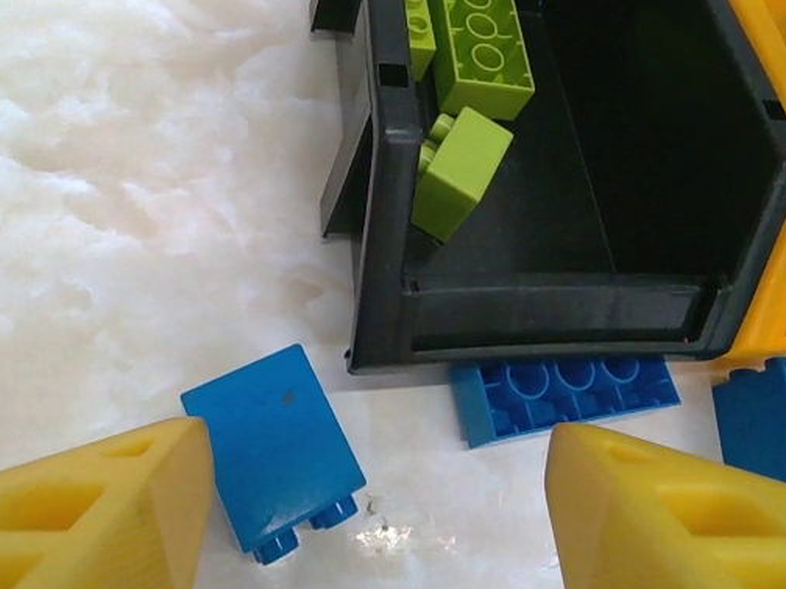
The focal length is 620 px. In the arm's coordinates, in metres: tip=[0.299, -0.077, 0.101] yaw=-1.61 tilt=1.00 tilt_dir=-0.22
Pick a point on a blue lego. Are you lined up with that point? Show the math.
Blue lego: at (286, 465)
Going straight down, the gripper lands at: (312, 492)
Offset right in the image ≈ -0.006 m
Offset up in the image ≈ 0.006 m
Image right, in the arm's axes = (cos(yaw), sin(yaw)) = (cos(-1.61), sin(-1.61)) = (-0.039, -0.999)
Image up, in the arm's axes = (-sin(yaw), cos(yaw)) = (0.999, -0.039)
Move = offset right · image right + offset up · image up = -0.006 · (-0.039, -0.999) + 0.006 · (0.999, -0.039) = (0.006, 0.006) m
Goal = tip + move = (0.299, -0.077) + (0.006, 0.006) = (0.305, -0.071) m
Distance to move = √(0.006² + 0.006²) = 0.008 m
Lined up (within 0.02 m)? 0.008 < 0.02, so yes
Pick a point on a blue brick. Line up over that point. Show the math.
Blue brick: at (507, 401)
Going straight down, the gripper lands at: (312, 492)
Offset right in the image ≈ 0.058 m
Offset up in the image ≈ 0.028 m
Image right, in the arm's axes = (cos(yaw), sin(yaw)) = (cos(-1.61), sin(-1.61)) = (-0.039, -0.999)
Image up, in the arm's axes = (-sin(yaw), cos(yaw)) = (0.999, -0.039)
Move = offset right · image right + offset up · image up = 0.058 · (-0.039, -0.999) + 0.028 · (0.999, -0.039) = (0.026, -0.059) m
Goal = tip + move = (0.299, -0.077) + (0.026, -0.059) = (0.325, -0.136) m
Distance to move = √(0.026² + (-0.059)²) = 0.064 m
Lined up already (within 0.02 m)? 0.064 ≥ 0.02, so no
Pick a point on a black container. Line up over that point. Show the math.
Black container: at (626, 223)
Going straight down, the gripper lands at: (312, 492)
Offset right in the image ≈ 0.111 m
Offset up in the image ≈ 0.095 m
Image right, in the arm's axes = (cos(yaw), sin(yaw)) = (cos(-1.61), sin(-1.61)) = (-0.039, -0.999)
Image up, in the arm's axes = (-sin(yaw), cos(yaw)) = (0.999, -0.039)
Move = offset right · image right + offset up · image up = 0.111 · (-0.039, -0.999) + 0.095 · (0.999, -0.039) = (0.091, -0.115) m
Goal = tip + move = (0.299, -0.077) + (0.091, -0.115) = (0.390, -0.192) m
Distance to move = √(0.091² + (-0.115)²) = 0.147 m
Lined up already (within 0.02 m)? 0.147 ≥ 0.02, so no
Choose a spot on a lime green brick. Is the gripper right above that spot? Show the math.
Lime green brick: at (463, 151)
Going straight down, the gripper lands at: (312, 492)
Offset right in the image ≈ 0.041 m
Offset up in the image ≈ 0.100 m
Image right, in the arm's axes = (cos(yaw), sin(yaw)) = (cos(-1.61), sin(-1.61)) = (-0.039, -0.999)
Image up, in the arm's axes = (-sin(yaw), cos(yaw)) = (0.999, -0.039)
Move = offset right · image right + offset up · image up = 0.041 · (-0.039, -0.999) + 0.100 · (0.999, -0.039) = (0.098, -0.045) m
Goal = tip + move = (0.299, -0.077) + (0.098, -0.045) = (0.397, -0.122) m
Distance to move = √(0.098² + (-0.045)²) = 0.108 m
Lined up (within 0.02 m)? 0.108 ≥ 0.02, so no
